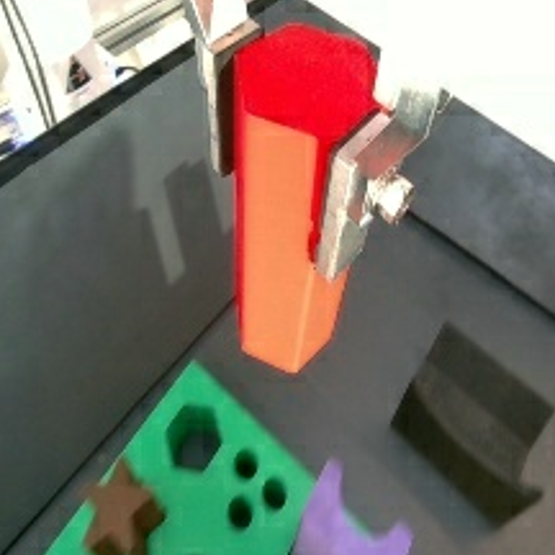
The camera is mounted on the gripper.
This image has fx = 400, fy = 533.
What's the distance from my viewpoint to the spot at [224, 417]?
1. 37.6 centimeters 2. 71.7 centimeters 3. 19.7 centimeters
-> 1
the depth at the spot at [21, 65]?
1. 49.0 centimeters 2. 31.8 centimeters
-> 1
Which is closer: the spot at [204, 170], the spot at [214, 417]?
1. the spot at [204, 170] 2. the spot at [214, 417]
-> 2
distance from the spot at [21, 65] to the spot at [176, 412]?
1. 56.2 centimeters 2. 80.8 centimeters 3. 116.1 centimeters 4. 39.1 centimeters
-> 4
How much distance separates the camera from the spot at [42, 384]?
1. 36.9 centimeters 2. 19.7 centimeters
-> 1
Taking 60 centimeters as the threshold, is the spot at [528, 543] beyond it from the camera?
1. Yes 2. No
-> 2
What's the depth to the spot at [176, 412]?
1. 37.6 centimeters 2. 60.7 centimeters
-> 1
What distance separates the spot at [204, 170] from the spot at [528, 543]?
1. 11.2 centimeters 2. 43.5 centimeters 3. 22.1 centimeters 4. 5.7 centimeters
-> 2
